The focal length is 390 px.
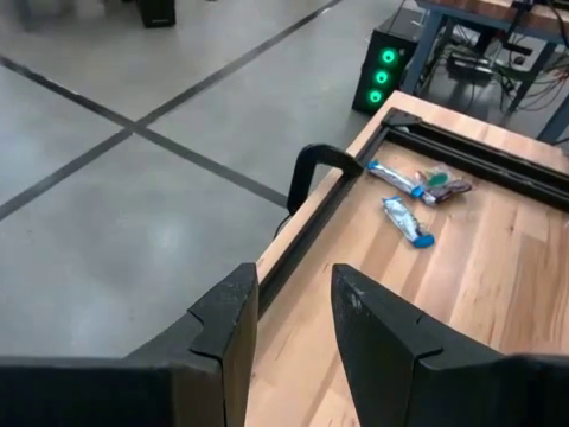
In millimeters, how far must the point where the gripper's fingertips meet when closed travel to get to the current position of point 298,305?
345

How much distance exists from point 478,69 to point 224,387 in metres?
2.625

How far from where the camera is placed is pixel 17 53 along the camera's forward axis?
98.48 inches

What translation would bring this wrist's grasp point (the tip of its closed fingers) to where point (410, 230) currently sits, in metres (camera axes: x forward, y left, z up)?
(0.429, -0.169, -0.004)

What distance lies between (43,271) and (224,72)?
1.770m

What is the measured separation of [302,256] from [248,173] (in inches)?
58.46

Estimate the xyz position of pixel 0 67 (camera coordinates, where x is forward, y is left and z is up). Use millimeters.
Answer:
(2365, 1838, 949)

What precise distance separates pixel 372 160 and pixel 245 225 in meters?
1.113

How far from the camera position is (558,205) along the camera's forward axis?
61.7 cm

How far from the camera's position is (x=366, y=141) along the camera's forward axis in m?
0.659

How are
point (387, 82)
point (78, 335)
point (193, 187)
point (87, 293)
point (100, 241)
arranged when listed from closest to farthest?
point (78, 335) < point (87, 293) < point (100, 241) < point (193, 187) < point (387, 82)

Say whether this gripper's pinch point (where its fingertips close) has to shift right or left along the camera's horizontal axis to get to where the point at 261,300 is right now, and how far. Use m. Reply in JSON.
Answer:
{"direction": "left", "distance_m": 0.031}

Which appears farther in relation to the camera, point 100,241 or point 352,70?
point 352,70

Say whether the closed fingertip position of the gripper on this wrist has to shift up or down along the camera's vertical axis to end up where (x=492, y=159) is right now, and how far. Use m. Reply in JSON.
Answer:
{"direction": "up", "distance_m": 0.112}

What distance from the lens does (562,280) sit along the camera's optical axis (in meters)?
0.520

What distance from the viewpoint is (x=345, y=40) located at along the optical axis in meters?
3.193

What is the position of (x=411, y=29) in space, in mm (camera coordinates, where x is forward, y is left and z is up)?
(1983, -644, 936)

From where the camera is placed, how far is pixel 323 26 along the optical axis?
3343 millimetres

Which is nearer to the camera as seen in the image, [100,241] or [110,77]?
[100,241]

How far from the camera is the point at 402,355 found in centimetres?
6.5

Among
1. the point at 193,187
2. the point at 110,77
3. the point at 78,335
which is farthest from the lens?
the point at 110,77

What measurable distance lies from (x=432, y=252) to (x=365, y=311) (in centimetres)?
48.4

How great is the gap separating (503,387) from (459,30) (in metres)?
3.155

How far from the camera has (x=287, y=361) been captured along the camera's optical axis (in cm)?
39.7

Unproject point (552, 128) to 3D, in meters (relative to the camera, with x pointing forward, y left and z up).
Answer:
(1.520, -1.028, 0.325)

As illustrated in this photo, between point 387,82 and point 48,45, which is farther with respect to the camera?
point 48,45

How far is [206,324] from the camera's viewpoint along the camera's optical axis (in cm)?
6.8
